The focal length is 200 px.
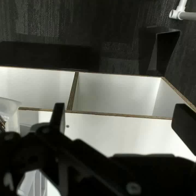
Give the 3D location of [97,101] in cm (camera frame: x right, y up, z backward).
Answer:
(-0.2, -1.2, -73.5)

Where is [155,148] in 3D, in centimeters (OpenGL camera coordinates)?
(12.8, -11.3, -45.5)

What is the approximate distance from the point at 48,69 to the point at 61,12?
50.9 centimetres

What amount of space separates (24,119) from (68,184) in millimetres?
357

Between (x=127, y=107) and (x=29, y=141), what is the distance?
25.90 inches

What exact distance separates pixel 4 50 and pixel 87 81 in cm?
47.3

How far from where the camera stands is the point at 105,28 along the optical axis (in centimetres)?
108.5

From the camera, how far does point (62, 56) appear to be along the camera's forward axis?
0.916 meters

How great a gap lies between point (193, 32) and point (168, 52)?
297 mm

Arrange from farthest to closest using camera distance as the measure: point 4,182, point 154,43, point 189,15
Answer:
point 189,15, point 154,43, point 4,182

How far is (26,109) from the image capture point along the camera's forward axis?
0.418 metres

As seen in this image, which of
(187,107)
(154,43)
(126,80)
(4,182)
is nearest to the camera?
(4,182)

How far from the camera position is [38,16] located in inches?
40.77

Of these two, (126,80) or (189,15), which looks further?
(189,15)

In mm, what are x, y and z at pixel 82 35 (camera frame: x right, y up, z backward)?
(-88, 343, -1090)

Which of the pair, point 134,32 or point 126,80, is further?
point 134,32

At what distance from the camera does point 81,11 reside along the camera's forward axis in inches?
41.07

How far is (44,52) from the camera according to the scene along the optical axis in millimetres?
952

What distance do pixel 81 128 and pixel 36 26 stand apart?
0.825 metres

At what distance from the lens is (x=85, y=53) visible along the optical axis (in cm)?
107.9

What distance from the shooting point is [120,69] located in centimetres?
118.4

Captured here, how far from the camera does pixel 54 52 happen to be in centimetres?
96.9

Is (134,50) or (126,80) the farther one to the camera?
(134,50)
